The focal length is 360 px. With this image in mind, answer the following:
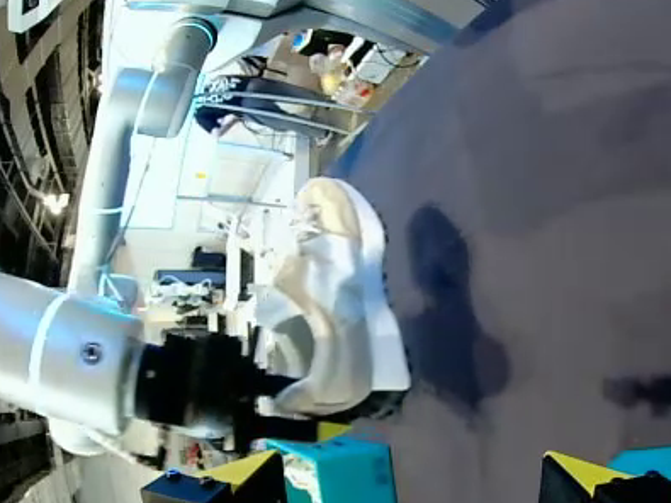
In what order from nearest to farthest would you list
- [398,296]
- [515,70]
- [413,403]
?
[515,70]
[413,403]
[398,296]

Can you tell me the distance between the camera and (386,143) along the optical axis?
0.67m

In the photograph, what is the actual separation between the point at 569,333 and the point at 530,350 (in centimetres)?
5.3

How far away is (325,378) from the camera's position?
29.1 centimetres

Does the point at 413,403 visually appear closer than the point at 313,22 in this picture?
Yes

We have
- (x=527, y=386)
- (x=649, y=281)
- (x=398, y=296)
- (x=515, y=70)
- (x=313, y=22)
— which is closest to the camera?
(x=649, y=281)

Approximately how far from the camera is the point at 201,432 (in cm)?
22.6

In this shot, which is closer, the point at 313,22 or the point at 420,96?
the point at 420,96

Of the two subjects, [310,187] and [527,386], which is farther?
[310,187]

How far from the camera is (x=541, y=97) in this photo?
0.36 meters

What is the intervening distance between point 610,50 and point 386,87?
2.28m

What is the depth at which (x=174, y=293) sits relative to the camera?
4.06 meters

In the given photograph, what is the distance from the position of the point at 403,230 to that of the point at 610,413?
41.6 cm

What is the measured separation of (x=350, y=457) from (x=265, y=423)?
31.5 cm

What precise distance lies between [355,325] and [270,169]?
13.588ft

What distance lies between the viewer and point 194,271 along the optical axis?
4285 mm

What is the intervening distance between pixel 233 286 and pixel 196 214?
123.2 centimetres

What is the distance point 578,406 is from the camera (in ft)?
0.86

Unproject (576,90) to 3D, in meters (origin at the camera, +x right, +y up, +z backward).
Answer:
(0.252, 0.200, -0.311)

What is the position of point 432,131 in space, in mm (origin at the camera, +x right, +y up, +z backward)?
(146, 199, -546)

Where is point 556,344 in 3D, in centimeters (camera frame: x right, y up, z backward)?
(22.1, -8.8, -30.3)

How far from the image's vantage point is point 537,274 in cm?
33.8

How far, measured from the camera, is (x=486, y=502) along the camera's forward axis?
33.6 cm
